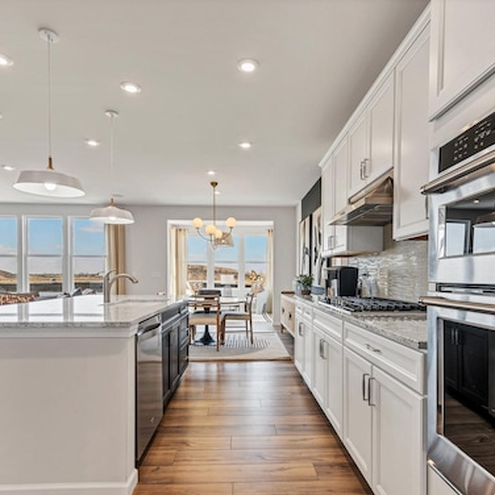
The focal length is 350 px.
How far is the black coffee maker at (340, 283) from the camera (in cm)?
341.6
